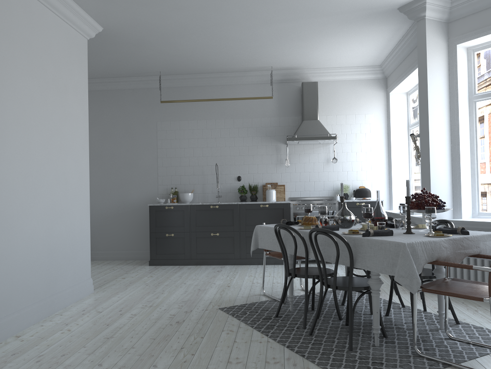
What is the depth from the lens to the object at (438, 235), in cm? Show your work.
Opposite edges: (424, 235), (452, 235)
Real span parallel to the image plane ≈ 20.8 cm
Span in pixels = 452 - 424 = 28 px
Focal length ≈ 430 px
Distance = focal length * real span / span in pixels = 430 * 20.8 / 28 = 319.4 cm
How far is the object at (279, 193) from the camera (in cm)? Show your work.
Opposite edges: (262, 192), (285, 192)
Real span parallel to the image plane ≈ 40.6 cm
Span in pixels = 285 - 262 = 23 px
Distance = focal length * real span / span in pixels = 430 * 40.6 / 23 = 759.0 cm
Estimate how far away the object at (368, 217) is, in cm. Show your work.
Opposite edges: (366, 205), (368, 229)
Real span parallel to the image plane ≈ 19.9 cm
Span in pixels = sqrt((368 - 366)^2 + (229 - 205)^2) = 24 px
Distance = focal length * real span / span in pixels = 430 * 19.9 / 24 = 356.5 cm
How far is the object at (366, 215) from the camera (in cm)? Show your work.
Opposite edges: (367, 204), (367, 225)
Real span parallel to the image plane ≈ 20.5 cm
Span in pixels = 225 - 204 = 21 px
Distance = focal length * real span / span in pixels = 430 * 20.5 / 21 = 419.8 cm
